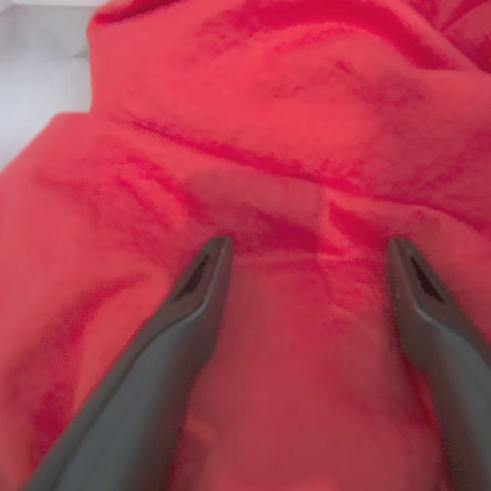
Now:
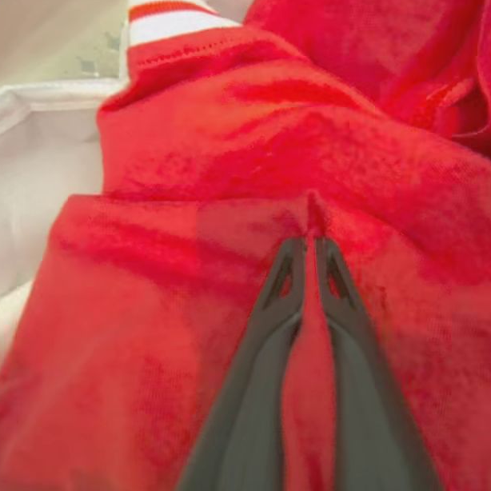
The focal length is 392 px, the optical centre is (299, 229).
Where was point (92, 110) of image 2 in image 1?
[85, 12]
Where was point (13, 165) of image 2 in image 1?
out of view
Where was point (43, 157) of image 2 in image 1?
[24, 64]
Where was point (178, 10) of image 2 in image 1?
out of view
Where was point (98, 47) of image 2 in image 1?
out of view
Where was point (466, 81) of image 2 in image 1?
out of view
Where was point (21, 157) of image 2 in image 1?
out of view
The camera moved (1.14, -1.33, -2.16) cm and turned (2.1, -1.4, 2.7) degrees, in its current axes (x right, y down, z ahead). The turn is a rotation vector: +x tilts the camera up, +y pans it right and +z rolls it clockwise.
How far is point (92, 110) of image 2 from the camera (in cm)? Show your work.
In image 1: (85, 12)
Lens distortion: too large to triangulate
Depth ≈ 12.9 cm
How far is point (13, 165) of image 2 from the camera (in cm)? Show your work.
In image 1: out of view, so can't triangulate
Depth ≈ 12.1 cm
